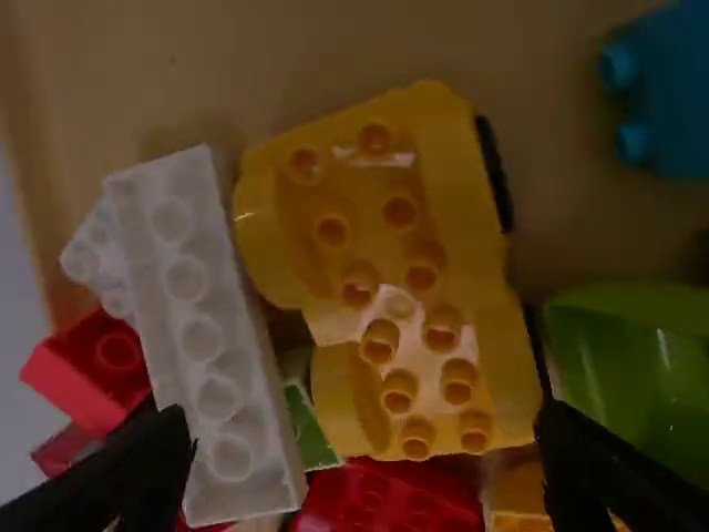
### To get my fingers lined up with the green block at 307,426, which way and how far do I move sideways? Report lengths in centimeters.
1.6 cm to the left.

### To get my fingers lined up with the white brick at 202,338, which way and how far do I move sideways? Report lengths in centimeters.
4.4 cm to the left.

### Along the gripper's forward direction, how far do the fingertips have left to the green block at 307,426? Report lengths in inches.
0.6 in.

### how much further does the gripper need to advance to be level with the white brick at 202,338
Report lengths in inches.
1.0 in.

